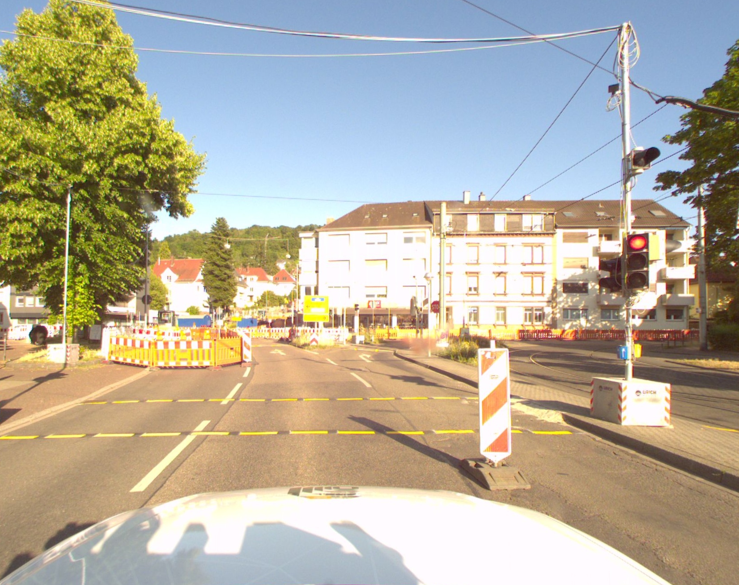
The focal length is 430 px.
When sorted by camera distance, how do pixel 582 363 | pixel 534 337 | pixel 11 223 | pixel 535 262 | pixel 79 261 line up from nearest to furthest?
1. pixel 11 223
2. pixel 79 261
3. pixel 582 363
4. pixel 534 337
5. pixel 535 262

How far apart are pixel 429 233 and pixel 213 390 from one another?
4167 centimetres

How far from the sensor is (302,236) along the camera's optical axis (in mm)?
51118

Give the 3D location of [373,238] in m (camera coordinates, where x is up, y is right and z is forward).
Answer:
(5.94, 0.06, 49.99)

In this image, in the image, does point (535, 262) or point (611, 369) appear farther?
point (535, 262)

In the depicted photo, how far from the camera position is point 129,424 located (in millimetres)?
6204

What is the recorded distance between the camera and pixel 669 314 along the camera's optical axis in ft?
173

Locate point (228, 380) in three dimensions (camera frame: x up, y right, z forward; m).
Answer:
(-2.40, -3.99, 11.57)

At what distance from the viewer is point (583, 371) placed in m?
16.1

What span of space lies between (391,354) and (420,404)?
48.4ft

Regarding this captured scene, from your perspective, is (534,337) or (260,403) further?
(534,337)

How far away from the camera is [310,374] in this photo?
1309 centimetres

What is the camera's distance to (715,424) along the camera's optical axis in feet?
24.7

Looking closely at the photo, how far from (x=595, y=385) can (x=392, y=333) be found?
35.3 m

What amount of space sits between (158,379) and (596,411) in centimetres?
1076

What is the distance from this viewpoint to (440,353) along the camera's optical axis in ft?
65.7

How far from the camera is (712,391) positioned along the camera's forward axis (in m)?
11.7

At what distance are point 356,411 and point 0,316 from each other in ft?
245

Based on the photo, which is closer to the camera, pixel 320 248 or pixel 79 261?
pixel 79 261

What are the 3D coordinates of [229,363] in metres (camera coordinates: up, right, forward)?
(-2.56, -5.18, 15.23)

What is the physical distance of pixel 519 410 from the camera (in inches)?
312

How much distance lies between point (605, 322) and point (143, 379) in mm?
49143

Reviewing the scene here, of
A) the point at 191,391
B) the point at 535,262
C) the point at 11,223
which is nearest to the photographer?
the point at 191,391
